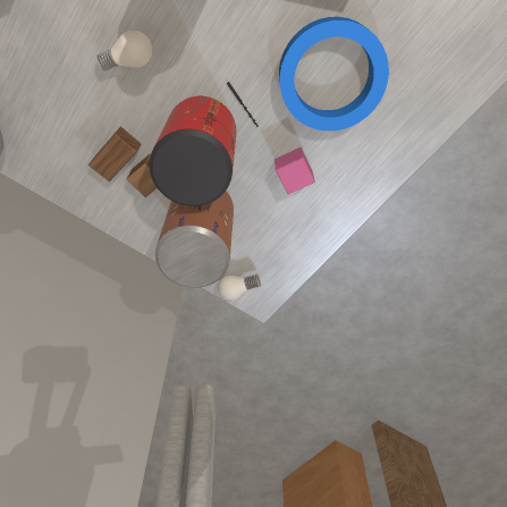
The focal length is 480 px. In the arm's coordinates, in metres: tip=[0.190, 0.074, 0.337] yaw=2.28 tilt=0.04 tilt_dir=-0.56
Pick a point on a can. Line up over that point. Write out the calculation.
Can: pixel (195, 152)
Where the gripper would land: (242, 38)
Error right in the picture ≈ -0.038 m
Error up in the picture ≈ -0.074 m
Picture right, in the arm's axes = (cos(yaw), sin(yaw)) = (cos(2.28), sin(2.28)) = (-0.651, 0.759)
Picture up, in the arm's axes = (-sin(yaw), cos(yaw)) = (-0.759, -0.651)
Move = error right * picture right + error up * picture up = -0.038 * (-0.651, 0.759) + (-0.074) * (-0.759, -0.651) = (0.081, 0.019) m
New position = tip + move = (0.190, 0.074) + (0.081, 0.019) = (0.271, 0.093) m
Length of the move = sqrt(0.081^2 + 0.019^2) = 0.083 m
Lined up already (within 0.02 m)? 0.083 >= 0.02, so no
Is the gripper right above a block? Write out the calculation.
Block: pixel (294, 170)
Where the gripper would land: (242, 38)
Error right in the picture ≈ 0.054 m
Error up in the picture ≈ -0.124 m
Picture right, in the arm's axes = (cos(yaw), sin(yaw)) = (cos(2.28), sin(2.28)) = (-0.651, 0.759)
Picture up, in the arm's axes = (-sin(yaw), cos(yaw)) = (-0.759, -0.651)
Move = error right * picture right + error up * picture up = 0.054 * (-0.651, 0.759) + (-0.124) * (-0.759, -0.651) = (0.059, 0.122) m
New position = tip + move = (0.190, 0.074) + (0.059, 0.122) = (0.249, 0.196) m
Length of the move = sqrt(0.059^2 + 0.122^2) = 0.136 m
Lined up (within 0.02 m)? 0.136 >= 0.02, so no
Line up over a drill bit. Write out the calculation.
Drill bit: pixel (241, 102)
Where the gripper would land: (242, 38)
Error right in the picture ≈ -0.002 m
Error up in the picture ≈ -0.062 m
Picture right, in the arm's axes = (cos(yaw), sin(yaw)) = (cos(2.28), sin(2.28)) = (-0.651, 0.759)
Picture up, in the arm's axes = (-sin(yaw), cos(yaw)) = (-0.759, -0.651)
Move = error right * picture right + error up * picture up = -0.002 * (-0.651, 0.759) + (-0.062) * (-0.759, -0.651) = (0.048, 0.039) m
New position = tip + move = (0.190, 0.074) + (0.048, 0.039) = (0.238, 0.113) m
Length of the move = sqrt(0.048^2 + 0.039^2) = 0.062 m
Lined up already (within 0.02 m)? 0.062 >= 0.02, so no
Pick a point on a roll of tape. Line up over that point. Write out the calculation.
Roll of tape: pixel (366, 94)
Where the gripper would land: (242, 38)
Error right in the picture ≈ 0.123 m
Error up in the picture ≈ -0.049 m
Picture right, in the arm's axes = (cos(yaw), sin(yaw)) = (cos(2.28), sin(2.28)) = (-0.651, 0.759)
Picture up, in the arm's axes = (-sin(yaw), cos(yaw)) = (-0.759, -0.651)
Move = error right * picture right + error up * picture up = 0.123 * (-0.651, 0.759) + (-0.049) * (-0.759, -0.651) = (-0.043, 0.125) m
New position = tip + move = (0.190, 0.074) + (-0.043, 0.125) = (0.147, 0.199) m
Length of the move = sqrt((-0.043)^2 + 0.125^2) = 0.132 m
Lined up already (within 0.02 m)? 0.132 >= 0.02, so no
